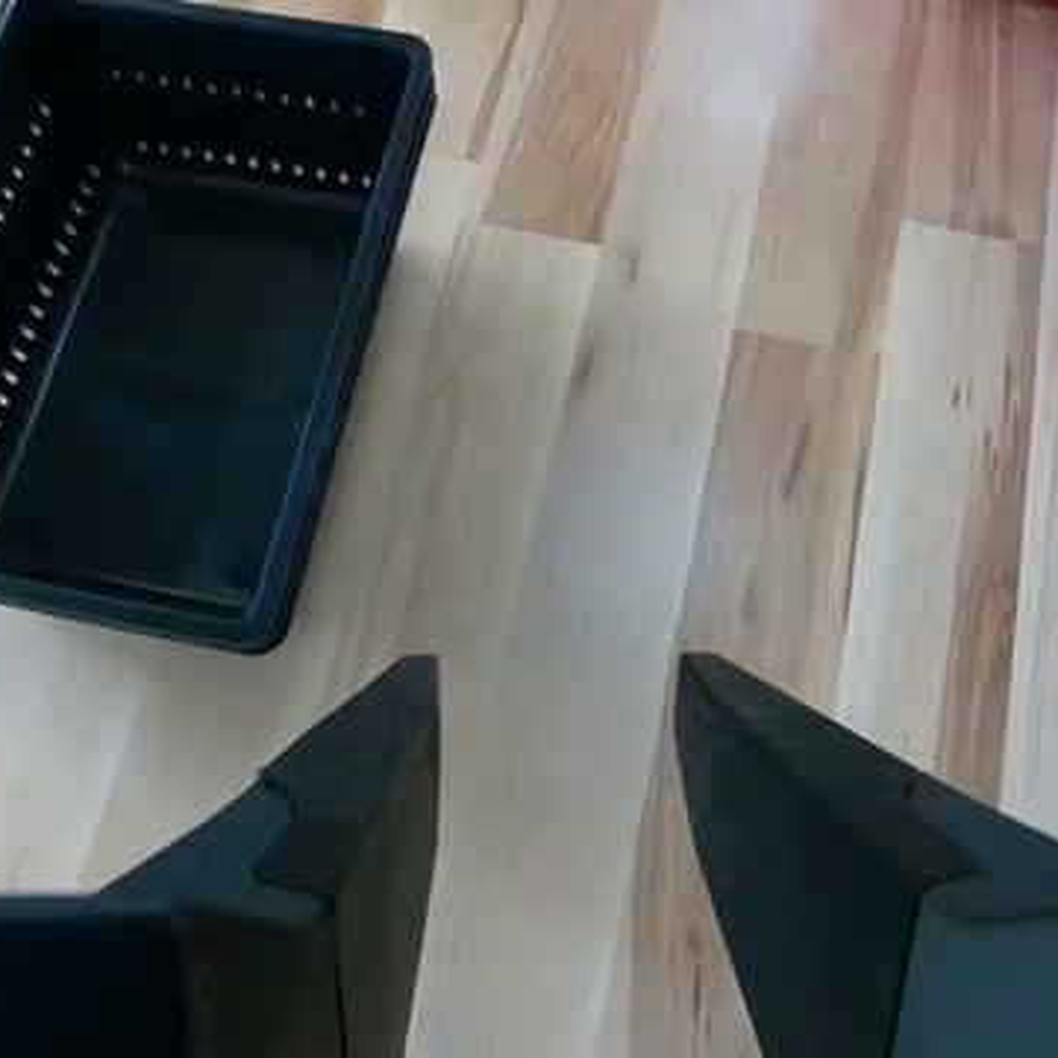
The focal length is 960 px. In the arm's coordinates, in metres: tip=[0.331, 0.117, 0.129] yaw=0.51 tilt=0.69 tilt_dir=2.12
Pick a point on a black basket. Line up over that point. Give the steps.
Black basket: pixel (110, 310)
Spot straight below the gripper: (546, 802)
Gap right in the image ≈ -0.127 m
Gap up in the image ≈ 0.142 m
Image right, in the arm's axes = (cos(yaw), sin(yaw)) = (cos(0.51), sin(0.51)) = (0.873, 0.488)
Image up, in the arm's axes = (-sin(yaw), cos(yaw)) = (-0.488, 0.873)
Move = gap right × image right + gap up × image up = -0.127 × (0.873, 0.488) + 0.142 × (-0.488, 0.873) = (-0.180, 0.062) m
New position = tip + move = (0.331, 0.117) + (-0.180, 0.062) = (0.151, 0.179) m
Length of the move = √((-0.180)² + 0.062²) = 0.190 m
Already lined up (within 0.02 m)? 0.190 ≥ 0.02, so no
